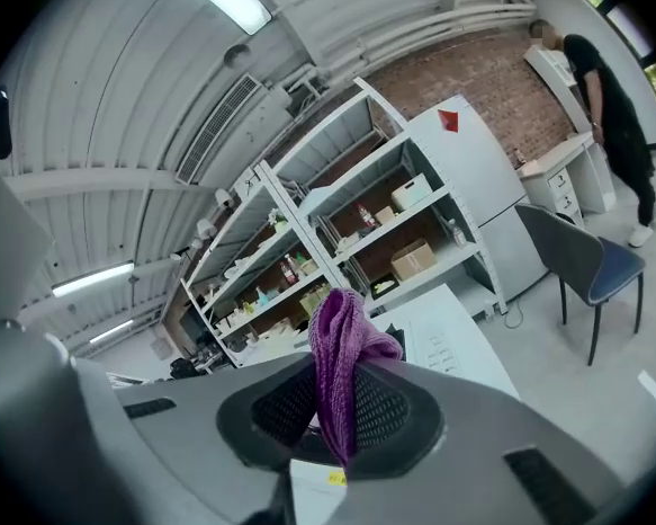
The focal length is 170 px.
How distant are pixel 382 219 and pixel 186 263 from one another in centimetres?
339.1

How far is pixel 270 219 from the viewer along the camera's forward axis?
134.0cm

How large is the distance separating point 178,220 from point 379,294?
10.056 feet

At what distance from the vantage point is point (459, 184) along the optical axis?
0.892 metres

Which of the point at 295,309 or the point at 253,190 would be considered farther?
the point at 295,309

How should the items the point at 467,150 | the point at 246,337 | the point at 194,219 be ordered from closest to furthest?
the point at 467,150
the point at 246,337
the point at 194,219

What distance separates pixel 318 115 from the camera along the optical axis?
1606 millimetres

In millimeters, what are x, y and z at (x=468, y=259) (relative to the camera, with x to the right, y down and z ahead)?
(1243, -35, 1253)

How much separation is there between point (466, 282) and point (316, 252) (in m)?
1.371

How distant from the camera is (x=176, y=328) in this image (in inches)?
151.19

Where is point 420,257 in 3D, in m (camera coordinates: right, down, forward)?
(0.629, -0.038, 1.078)

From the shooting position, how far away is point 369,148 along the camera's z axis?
152.0 cm

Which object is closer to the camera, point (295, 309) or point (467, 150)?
point (467, 150)

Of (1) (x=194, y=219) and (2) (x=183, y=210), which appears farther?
(1) (x=194, y=219)

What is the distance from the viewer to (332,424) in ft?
0.260

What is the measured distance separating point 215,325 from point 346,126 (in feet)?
8.558

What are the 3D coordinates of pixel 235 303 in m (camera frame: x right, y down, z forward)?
(-1.521, 0.666, 2.570)

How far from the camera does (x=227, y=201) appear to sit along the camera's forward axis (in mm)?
1548

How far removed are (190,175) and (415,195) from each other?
2135 mm

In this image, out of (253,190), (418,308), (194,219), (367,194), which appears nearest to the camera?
(418,308)

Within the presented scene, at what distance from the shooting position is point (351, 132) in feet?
4.278

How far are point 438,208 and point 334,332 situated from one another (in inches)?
66.56

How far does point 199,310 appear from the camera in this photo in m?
1.970
